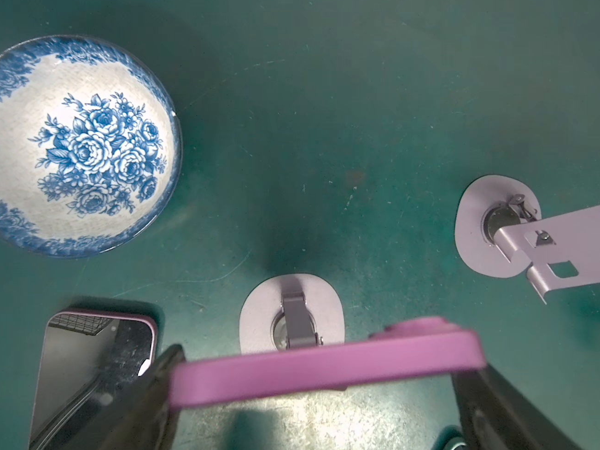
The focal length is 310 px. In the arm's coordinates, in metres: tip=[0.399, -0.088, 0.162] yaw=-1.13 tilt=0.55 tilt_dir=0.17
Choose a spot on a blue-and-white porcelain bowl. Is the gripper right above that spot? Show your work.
Blue-and-white porcelain bowl: at (66, 145)
Spot straight below the gripper: (287, 270)
Error right in the picture ≈ -0.152 m
Error up in the picture ≈ 0.087 m
Picture right, in the arm's axes = (cos(yaw), sin(yaw)) = (cos(-1.13), sin(-1.13)) = (0.427, -0.904)
Picture up, in the arm's axes = (-sin(yaw), cos(yaw)) = (0.904, 0.427)
Move = error right × picture right + error up × picture up = -0.152 × (0.427, -0.904) + 0.087 × (0.904, 0.427) = (0.014, 0.175) m
Target = tip + move = (0.399, -0.088) + (0.014, 0.175) = (0.413, 0.087) m
Distance to move = √(0.014² + 0.175²) = 0.176 m
Lined up (within 0.02 m)? 0.176 ≥ 0.02, so no
